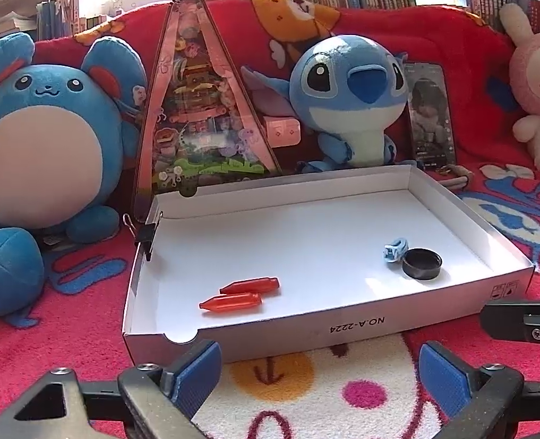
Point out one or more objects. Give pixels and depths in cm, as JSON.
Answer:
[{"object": "red blanket", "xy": [60, 330], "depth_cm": 27.6}, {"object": "white box lid", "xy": [325, 327], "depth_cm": 23.9}]

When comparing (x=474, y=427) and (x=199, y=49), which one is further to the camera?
(x=199, y=49)

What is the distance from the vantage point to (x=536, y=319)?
0.13m

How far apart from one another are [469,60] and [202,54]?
0.41m

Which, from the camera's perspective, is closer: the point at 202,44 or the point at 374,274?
the point at 374,274

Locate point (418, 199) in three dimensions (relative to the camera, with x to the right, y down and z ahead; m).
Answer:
(0.170, -0.025, 0.434)

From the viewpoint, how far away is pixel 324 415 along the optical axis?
20.2 cm

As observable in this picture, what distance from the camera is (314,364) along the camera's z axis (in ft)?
0.78

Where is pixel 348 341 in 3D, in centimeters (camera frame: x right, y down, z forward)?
(5.1, 8.0, 24.8)

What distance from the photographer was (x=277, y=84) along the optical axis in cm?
46.4

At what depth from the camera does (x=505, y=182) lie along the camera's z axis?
472mm

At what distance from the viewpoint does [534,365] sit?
21.2 centimetres

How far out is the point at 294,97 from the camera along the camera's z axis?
44.5 centimetres

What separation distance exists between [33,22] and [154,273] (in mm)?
398

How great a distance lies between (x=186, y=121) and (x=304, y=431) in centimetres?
33.7

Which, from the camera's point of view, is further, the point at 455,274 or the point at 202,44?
the point at 202,44

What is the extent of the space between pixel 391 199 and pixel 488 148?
0.25 metres

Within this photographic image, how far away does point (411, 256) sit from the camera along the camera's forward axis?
1.059ft
